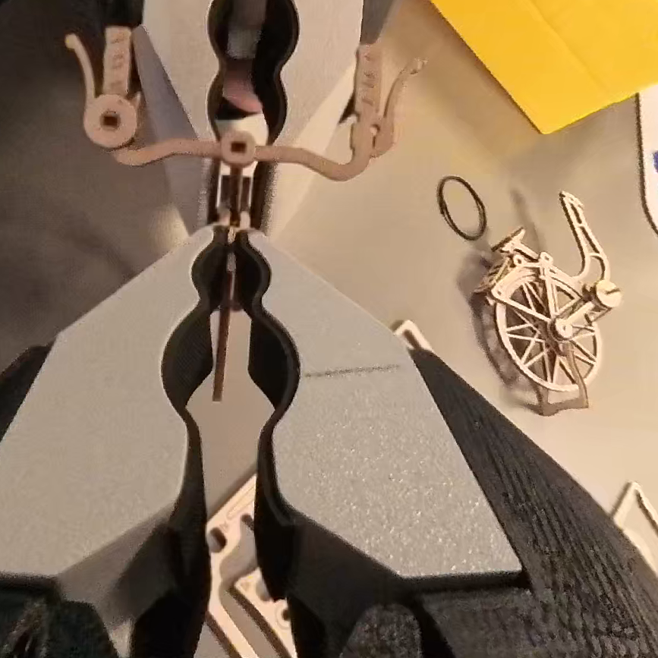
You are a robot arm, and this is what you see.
Which is nearer to us in this shot, point x=495, y=321 or point x=379, y=578?
Answer: point x=379, y=578
Depth of point x=344, y=328 from the viewer? Report lengths in centimetres.
Answer: 10.3
Quick one: depth of point x=508, y=268? Report lengths in centimetres.
Answer: 35.9
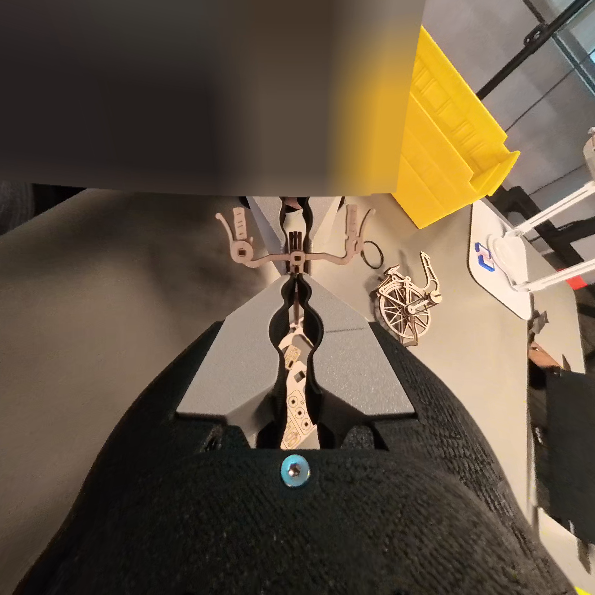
Which is nearer to us in this shot, point x=493, y=298 or point x=238, y=339?
Answer: point x=238, y=339
Depth of point x=328, y=445 from the viewer? Report lengths in centimetres.
Answer: 22.4
Quick one: depth of point x=482, y=61? Report lengths in centimetres.
Answer: 186.5
